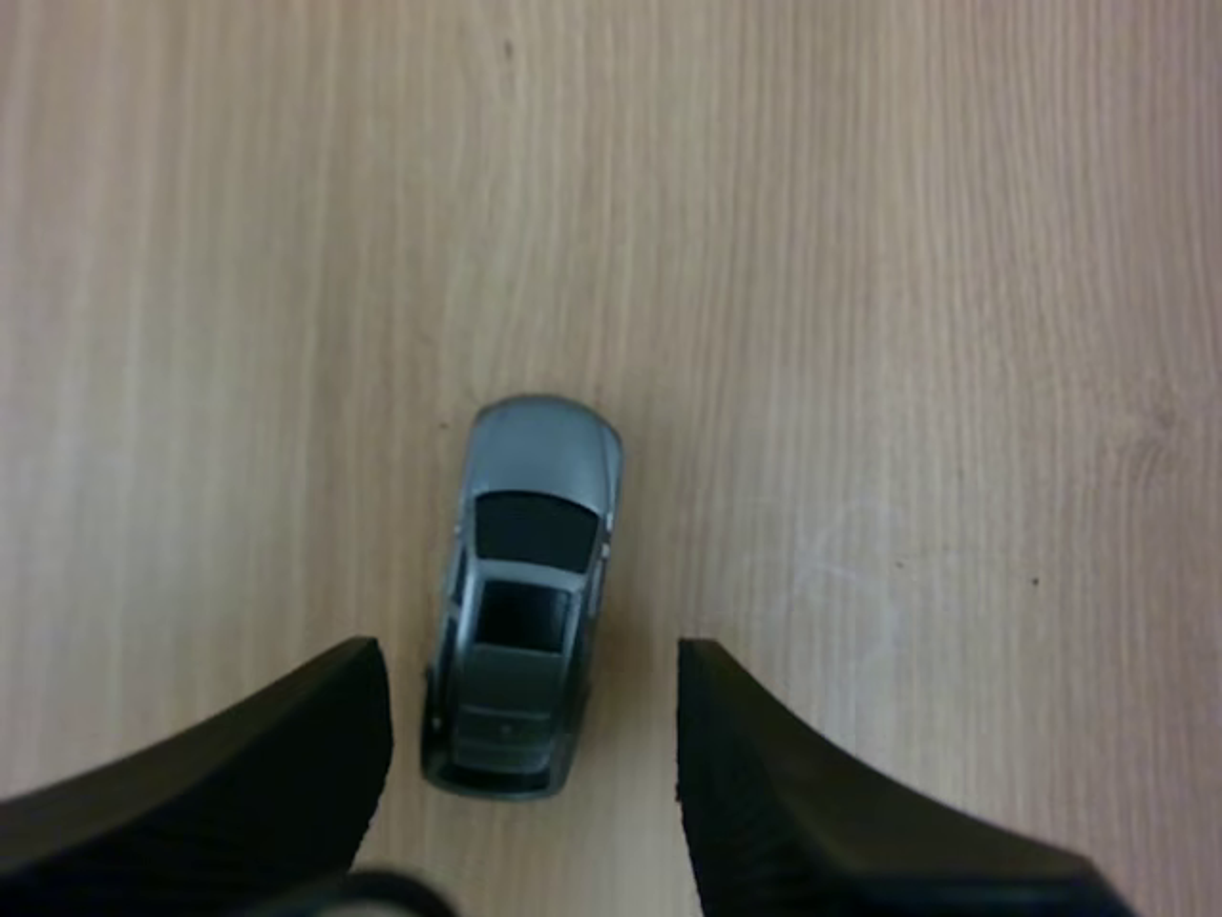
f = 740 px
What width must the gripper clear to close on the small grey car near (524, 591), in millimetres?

25 millimetres, roughly.

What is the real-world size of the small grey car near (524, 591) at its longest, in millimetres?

It's about 67 millimetres long.

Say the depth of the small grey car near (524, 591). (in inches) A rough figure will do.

It's roughly 5 inches from the lens.

